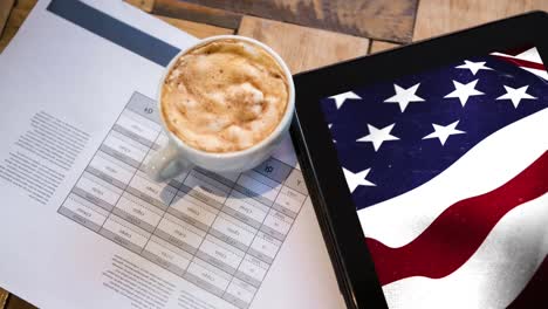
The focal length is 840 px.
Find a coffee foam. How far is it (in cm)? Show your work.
Pixel: (224, 96)
Edges: (162, 110), (287, 81)
Size in pixels = sqrt((287 - 162)^2 + (110 - 81)^2) = 128 px
Actual size: about 8.6 cm
Depth = focal length * actual size / size in pixels = 840 * 8.6 / 128 = 56.4 cm
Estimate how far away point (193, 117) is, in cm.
55.7
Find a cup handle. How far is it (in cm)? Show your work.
Pixel: (166, 164)
Edges: (146, 173), (184, 158)
Size in pixels = sqrt((184 - 146)^2 + (173 - 158)^2) = 41 px
Actual size: about 2.8 cm
Depth = focal length * actual size / size in pixels = 840 * 2.8 / 41 = 57.4 cm
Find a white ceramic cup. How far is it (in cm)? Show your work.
Pixel: (214, 160)
Edges: (155, 179), (292, 77)
Size in pixels = sqrt((292 - 155)^2 + (179 - 77)^2) = 171 px
Actual size: about 11.4 cm
Depth = focal length * actual size / size in pixels = 840 * 11.4 / 171 = 56.0 cm
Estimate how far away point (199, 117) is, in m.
0.556
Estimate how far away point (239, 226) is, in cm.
60.8
